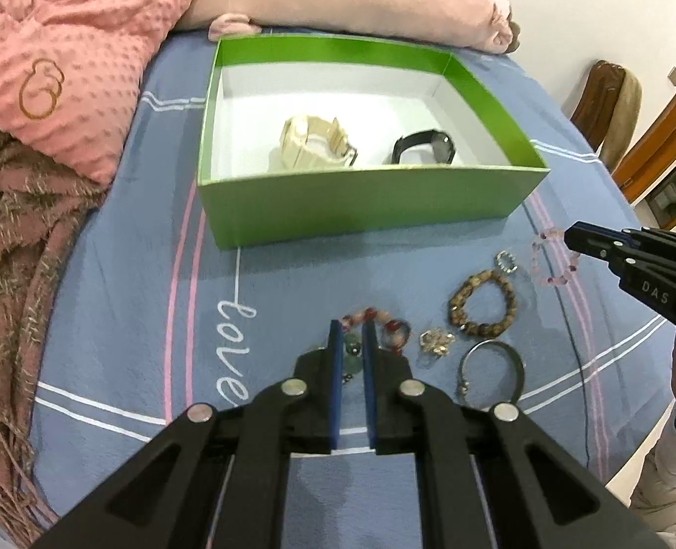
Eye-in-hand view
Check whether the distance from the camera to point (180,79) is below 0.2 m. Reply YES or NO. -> NO.
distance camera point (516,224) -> Around 0.272 m.
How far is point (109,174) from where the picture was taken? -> Around 0.203 m.
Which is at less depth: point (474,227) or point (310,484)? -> Point (310,484).
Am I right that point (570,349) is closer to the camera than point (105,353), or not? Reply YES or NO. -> NO.
